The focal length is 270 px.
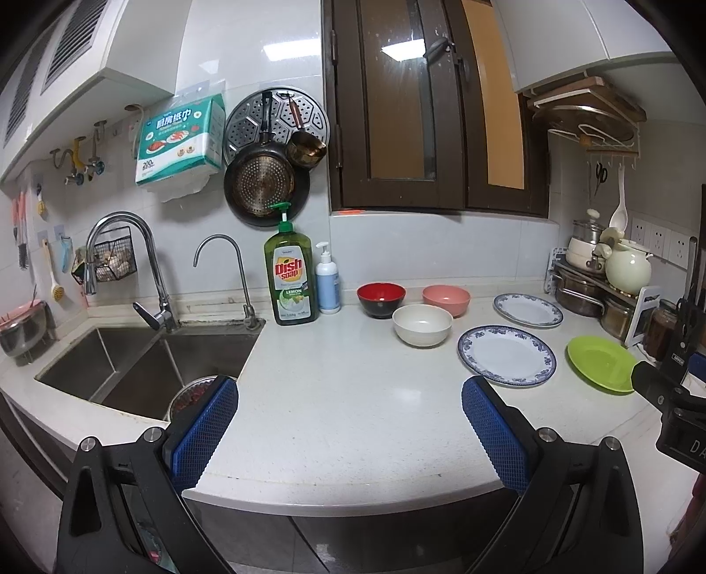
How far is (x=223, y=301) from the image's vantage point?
71.0 cm

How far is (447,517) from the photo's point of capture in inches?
9.94

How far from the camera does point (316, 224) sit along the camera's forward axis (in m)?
0.657

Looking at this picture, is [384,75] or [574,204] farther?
[574,204]

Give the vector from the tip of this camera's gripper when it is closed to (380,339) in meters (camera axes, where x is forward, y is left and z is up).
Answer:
(0.430, -0.064, -0.048)

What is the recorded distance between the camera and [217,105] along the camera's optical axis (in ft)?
1.545

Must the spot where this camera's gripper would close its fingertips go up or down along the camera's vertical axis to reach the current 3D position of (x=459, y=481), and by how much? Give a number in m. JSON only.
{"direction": "down", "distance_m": 0.176}

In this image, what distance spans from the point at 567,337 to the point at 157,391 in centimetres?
104.3

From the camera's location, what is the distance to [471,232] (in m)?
0.676

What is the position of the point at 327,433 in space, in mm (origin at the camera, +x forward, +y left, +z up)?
(335, 30, -181)

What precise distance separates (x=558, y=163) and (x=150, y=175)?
1.169 metres

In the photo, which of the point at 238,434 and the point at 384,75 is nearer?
the point at 238,434

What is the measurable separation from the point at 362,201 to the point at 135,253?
28.42 inches

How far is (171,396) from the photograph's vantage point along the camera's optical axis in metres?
0.599

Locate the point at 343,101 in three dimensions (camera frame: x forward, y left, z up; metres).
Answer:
(0.582, 0.016, 0.531)

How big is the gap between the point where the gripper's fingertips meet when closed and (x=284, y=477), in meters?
0.236

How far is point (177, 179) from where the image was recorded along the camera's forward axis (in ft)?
1.615

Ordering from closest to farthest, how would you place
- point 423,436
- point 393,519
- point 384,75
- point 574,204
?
point 393,519 < point 423,436 < point 384,75 < point 574,204

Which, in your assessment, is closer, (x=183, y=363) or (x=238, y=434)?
(x=238, y=434)

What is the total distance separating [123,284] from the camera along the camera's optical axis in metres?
0.684

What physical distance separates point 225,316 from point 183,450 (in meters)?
0.700

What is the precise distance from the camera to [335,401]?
15.54 inches

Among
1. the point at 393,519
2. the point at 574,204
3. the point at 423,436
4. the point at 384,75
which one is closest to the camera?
the point at 393,519

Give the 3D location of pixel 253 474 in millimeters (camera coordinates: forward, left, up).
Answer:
(267, 118, -213)

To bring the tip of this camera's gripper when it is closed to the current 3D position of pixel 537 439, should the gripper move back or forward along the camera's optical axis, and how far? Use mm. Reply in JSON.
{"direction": "back", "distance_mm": 69}

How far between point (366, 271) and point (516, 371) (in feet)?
1.453

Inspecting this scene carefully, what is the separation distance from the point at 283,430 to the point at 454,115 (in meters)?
0.750
